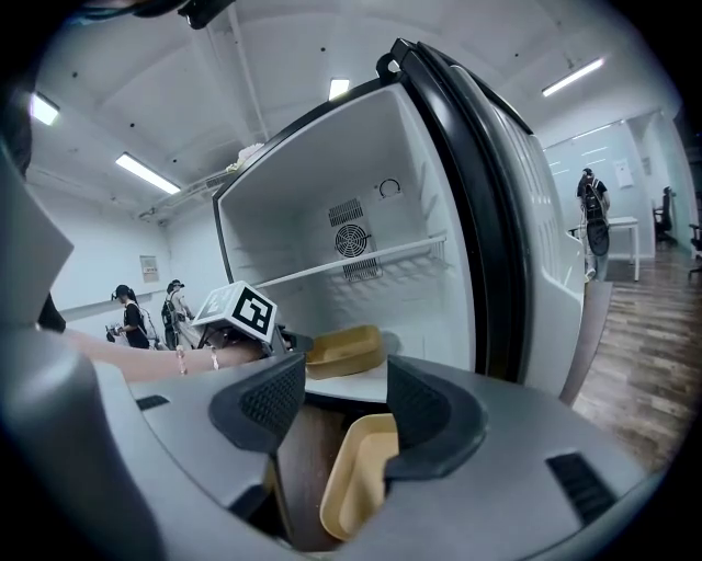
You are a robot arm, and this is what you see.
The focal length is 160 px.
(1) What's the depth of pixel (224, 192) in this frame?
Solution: It's about 0.267 meters away.
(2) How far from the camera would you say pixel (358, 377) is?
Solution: Looks like 0.279 meters.
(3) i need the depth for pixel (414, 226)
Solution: That's 0.347 meters.
